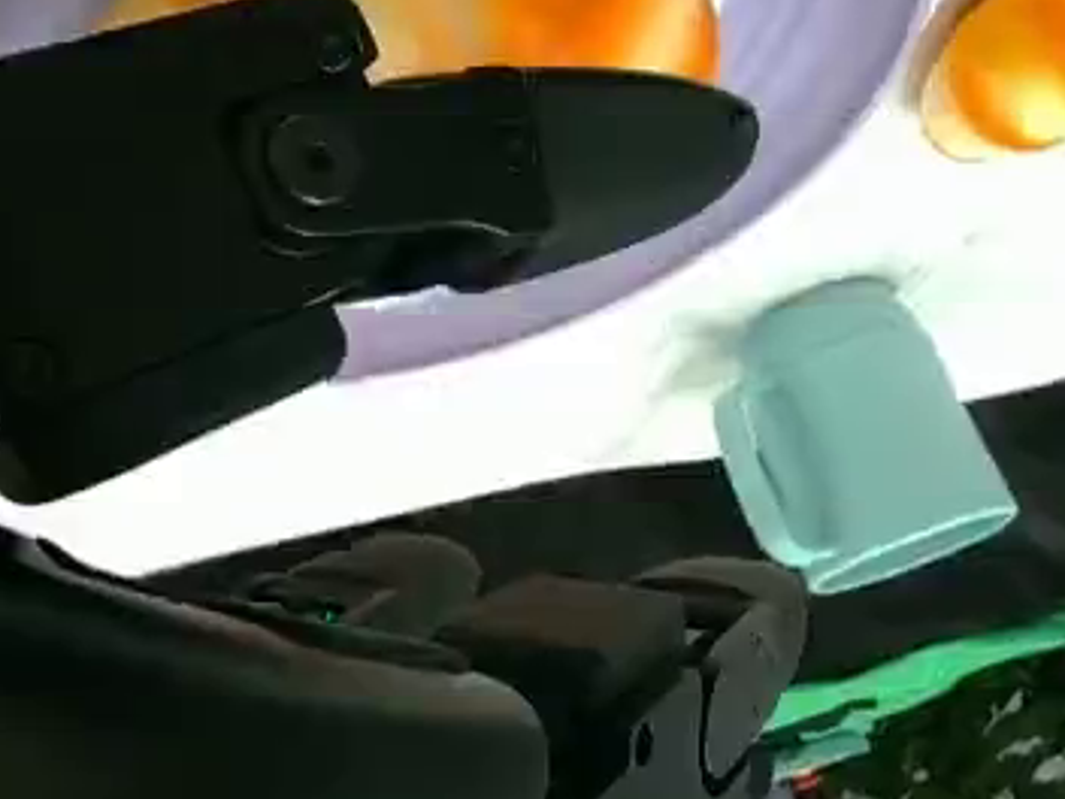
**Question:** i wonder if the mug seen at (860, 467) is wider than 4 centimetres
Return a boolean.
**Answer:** true

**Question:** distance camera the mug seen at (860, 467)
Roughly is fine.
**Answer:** It's about 40 centimetres away.

